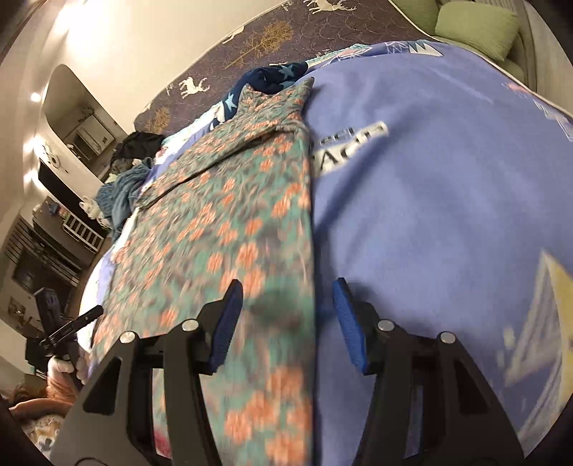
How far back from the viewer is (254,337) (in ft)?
0.377

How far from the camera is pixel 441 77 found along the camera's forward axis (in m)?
0.203

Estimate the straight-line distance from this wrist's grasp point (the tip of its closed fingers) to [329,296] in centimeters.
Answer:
2.6

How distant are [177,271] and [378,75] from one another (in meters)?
0.376

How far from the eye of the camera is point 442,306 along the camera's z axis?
8.0 centimetres

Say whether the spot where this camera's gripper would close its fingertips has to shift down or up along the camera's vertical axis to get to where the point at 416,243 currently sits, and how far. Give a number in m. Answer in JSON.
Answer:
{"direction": "up", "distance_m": 0.028}

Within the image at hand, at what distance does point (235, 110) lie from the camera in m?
0.509

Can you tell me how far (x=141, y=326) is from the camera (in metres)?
0.162

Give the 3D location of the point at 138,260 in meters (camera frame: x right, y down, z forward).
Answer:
(-0.218, 0.047, 0.271)

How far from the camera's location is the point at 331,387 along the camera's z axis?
0.085m

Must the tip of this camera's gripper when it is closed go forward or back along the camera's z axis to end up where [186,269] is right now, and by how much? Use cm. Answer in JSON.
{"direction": "forward", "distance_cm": 5.7}

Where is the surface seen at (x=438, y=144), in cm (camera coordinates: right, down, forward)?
(11.9, -6.6, 13.4)

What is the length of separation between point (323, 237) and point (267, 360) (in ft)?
0.269

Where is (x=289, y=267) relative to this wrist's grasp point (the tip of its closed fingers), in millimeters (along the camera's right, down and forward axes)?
(1, -12, 4)

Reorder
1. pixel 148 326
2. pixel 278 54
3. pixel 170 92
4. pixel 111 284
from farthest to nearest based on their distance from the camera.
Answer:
pixel 170 92, pixel 278 54, pixel 111 284, pixel 148 326

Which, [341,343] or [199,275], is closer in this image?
[341,343]

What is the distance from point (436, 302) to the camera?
8.3 cm

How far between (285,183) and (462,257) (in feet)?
0.490

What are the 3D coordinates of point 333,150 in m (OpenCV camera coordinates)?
(0.043, -0.070, 0.187)

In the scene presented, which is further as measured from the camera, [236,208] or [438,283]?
[236,208]

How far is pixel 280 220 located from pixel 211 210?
0.104 m

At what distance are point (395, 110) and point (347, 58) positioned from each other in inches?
13.88

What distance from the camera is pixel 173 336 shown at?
0.066 metres

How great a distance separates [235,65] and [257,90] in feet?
2.778

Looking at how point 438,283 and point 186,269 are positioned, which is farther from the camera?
point 186,269

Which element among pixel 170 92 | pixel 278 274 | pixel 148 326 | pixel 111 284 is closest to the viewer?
pixel 278 274

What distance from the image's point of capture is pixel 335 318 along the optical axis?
0.352 ft
